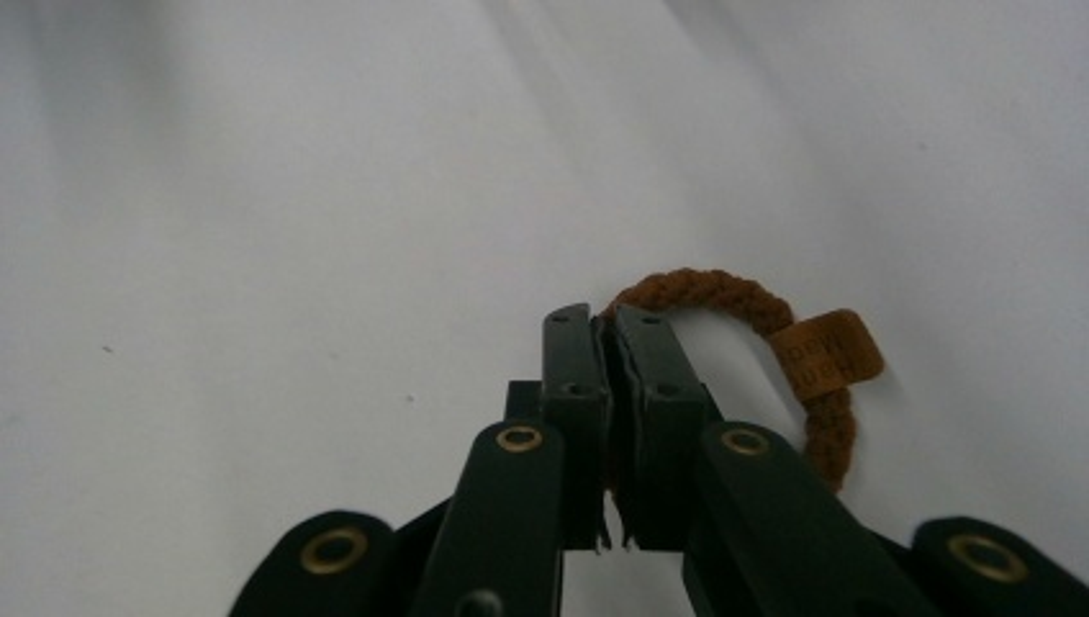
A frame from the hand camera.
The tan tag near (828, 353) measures 1.5 cm across.
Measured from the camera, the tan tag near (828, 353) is 8.9 cm away.
